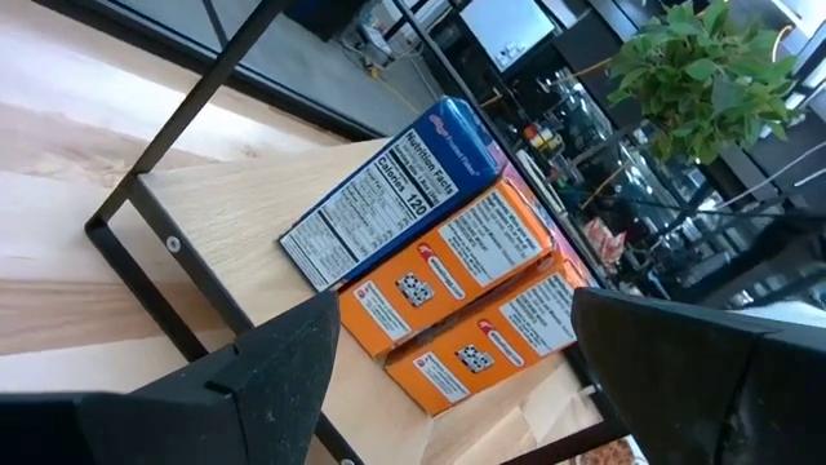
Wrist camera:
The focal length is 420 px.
Does the blue cereal box near (436,165) fall outside a 9 mm band around the gripper's pointing axis? (Note: this means strictly more than that distance away.)
[a] Yes [b] No
a
To narrow the gripper's gap from the orange box near (492,239), is a move to the left or to the right needed?
[a] left [b] right
b
